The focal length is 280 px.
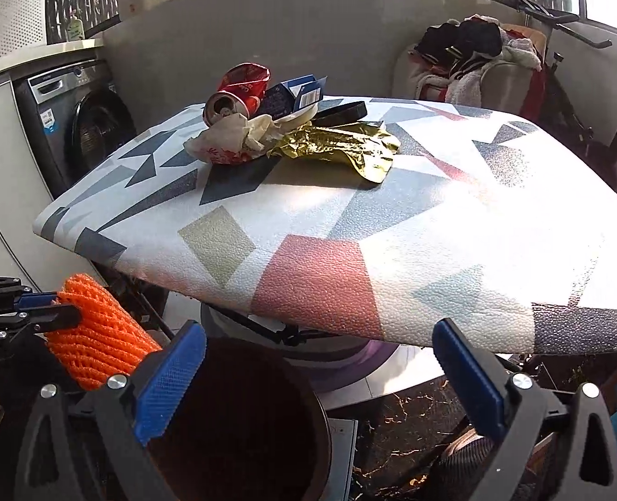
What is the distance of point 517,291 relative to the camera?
14.5 centimetres

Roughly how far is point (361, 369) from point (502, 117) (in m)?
0.573

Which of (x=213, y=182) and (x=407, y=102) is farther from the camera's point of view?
(x=407, y=102)

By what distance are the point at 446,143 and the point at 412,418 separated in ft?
1.736

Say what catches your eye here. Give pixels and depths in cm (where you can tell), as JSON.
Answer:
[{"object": "blue carton", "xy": [292, 97], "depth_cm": 28.7}, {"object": "washing machine", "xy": [76, 129]}, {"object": "patterned table", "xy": [320, 272], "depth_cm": 18.3}, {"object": "round copper-rimmed bin", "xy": [246, 446]}]

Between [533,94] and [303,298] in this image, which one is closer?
[303,298]

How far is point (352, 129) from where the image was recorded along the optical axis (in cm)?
32.3

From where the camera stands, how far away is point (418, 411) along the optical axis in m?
0.504

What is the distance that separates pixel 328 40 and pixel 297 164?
43.44 inches

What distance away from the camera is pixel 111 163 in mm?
455

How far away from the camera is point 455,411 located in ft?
1.588

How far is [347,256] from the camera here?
190 mm

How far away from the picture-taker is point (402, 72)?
1.046 m

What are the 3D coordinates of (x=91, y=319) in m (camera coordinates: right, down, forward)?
(-0.150, 0.048, 0.149)

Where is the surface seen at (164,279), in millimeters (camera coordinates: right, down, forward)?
(-116, 24, 207)

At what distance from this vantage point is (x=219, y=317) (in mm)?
507

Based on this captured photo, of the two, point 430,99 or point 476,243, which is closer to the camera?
point 476,243

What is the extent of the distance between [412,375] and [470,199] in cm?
48.8
